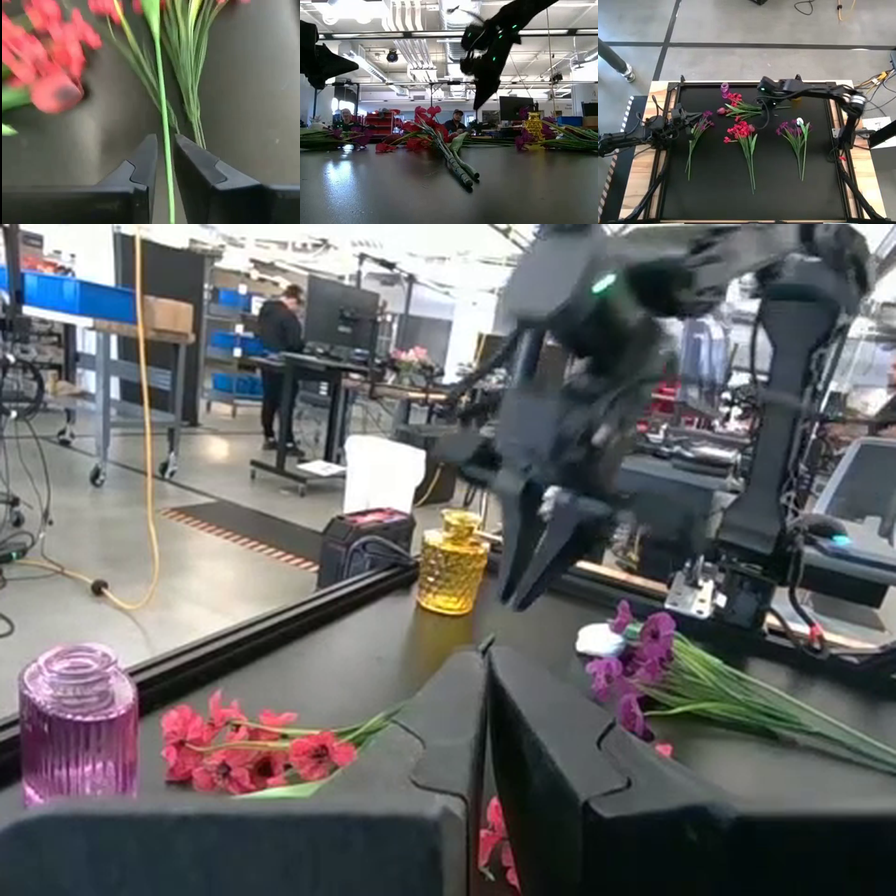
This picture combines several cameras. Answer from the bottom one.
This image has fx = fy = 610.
Q1. What's the yellow vase seen at (454, 568)'s width?
a) 6.8 centimetres b) 11.6 centimetres
A1. a

Q2. What does the yellow vase seen at (454, 568) measure lengthwise?
a) 6.7 centimetres b) 18.4 centimetres c) 11.1 centimetres
A2. c

Q3. Who's closer to the camera, the purple vase seen at (75, 719) or the yellow vase seen at (454, 568)?
a) the yellow vase b) the purple vase
A3. b

